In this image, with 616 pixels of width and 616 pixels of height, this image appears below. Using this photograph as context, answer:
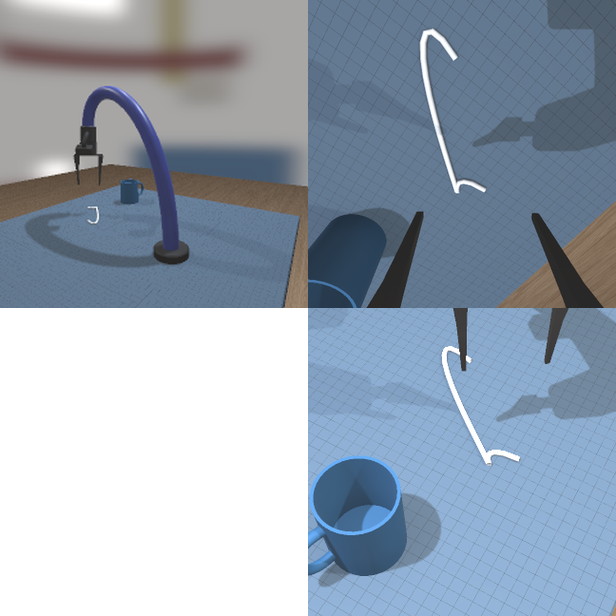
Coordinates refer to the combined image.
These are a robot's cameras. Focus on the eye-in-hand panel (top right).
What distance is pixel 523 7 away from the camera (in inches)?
7.84

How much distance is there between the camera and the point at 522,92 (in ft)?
0.74

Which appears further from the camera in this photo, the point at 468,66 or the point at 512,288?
the point at 512,288

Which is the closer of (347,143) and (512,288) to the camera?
(347,143)

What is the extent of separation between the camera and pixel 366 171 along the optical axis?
0.845ft

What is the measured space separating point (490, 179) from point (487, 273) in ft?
0.49

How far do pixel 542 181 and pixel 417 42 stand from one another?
198 mm

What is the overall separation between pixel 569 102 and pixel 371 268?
0.27 meters

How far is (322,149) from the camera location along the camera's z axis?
0.812 feet

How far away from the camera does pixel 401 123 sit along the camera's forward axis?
0.778 feet

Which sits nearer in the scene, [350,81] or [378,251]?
[350,81]

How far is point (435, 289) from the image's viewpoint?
1.077 feet

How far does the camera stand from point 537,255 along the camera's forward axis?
30.7 cm

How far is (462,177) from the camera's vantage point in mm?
261

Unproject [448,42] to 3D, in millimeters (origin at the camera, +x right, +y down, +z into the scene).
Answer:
(-12, -103, 209)

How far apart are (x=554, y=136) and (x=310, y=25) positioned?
255 millimetres

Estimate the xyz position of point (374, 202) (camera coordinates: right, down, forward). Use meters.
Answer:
(-0.104, 0.057, 0.273)

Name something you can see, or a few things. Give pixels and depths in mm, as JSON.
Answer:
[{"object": "mug", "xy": [335, 266], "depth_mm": 212}]
